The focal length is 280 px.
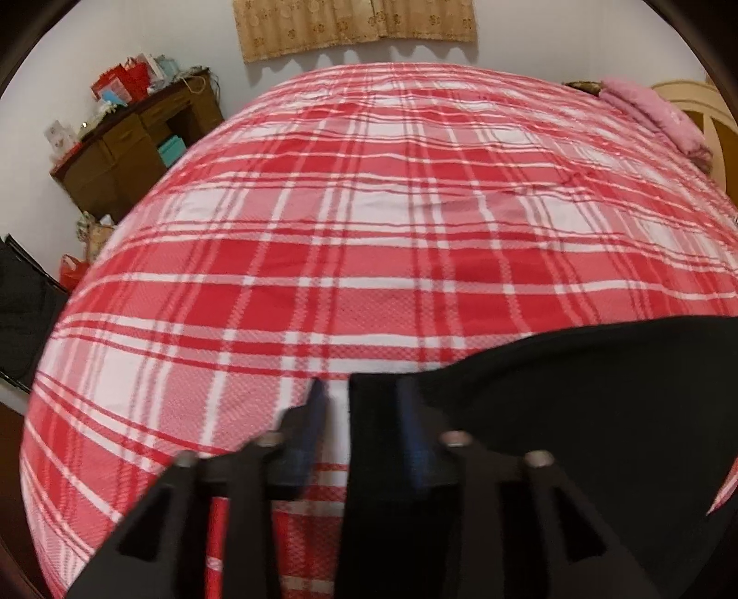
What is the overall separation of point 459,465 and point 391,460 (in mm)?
44

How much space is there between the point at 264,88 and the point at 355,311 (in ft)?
7.13

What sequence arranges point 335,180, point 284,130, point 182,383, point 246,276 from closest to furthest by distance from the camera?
point 182,383 → point 246,276 → point 335,180 → point 284,130

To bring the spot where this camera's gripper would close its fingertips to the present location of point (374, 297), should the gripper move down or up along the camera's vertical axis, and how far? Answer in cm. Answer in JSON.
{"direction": "up", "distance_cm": 4.4}

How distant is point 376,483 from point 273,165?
0.905 feet

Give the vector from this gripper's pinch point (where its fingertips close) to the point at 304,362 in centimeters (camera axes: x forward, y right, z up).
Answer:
(0.6, -2.7, 1.1)

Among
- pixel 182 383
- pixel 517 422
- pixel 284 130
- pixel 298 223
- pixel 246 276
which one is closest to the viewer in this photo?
pixel 517 422

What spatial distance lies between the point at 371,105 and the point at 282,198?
29.1cm

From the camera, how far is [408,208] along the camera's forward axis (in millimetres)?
202

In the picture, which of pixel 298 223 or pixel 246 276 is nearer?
pixel 246 276

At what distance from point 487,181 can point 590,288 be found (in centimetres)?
13.2

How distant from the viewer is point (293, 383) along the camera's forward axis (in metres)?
0.13

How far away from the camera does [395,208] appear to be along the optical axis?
0.664ft

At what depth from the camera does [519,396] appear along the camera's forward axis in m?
0.11

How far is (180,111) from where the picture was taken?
3.759 ft

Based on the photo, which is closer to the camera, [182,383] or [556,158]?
[182,383]

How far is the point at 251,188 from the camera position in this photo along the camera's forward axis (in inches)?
8.79

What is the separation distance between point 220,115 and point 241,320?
7.343 feet

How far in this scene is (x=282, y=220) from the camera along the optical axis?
199mm

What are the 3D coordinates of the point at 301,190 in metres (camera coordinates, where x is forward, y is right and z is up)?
(0.220, -0.050, 0.104)

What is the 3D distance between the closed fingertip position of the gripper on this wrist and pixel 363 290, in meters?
0.06

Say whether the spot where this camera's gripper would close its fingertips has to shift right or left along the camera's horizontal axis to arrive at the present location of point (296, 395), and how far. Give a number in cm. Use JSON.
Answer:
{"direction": "left", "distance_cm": 3.0}

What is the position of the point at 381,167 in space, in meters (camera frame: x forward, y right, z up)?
(0.238, 0.020, 0.137)

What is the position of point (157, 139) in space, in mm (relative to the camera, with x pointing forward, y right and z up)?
(1121, -1220, 1051)

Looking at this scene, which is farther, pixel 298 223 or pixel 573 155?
pixel 573 155

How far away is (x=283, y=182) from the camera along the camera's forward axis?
0.747ft

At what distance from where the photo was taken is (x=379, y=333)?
5.68 inches
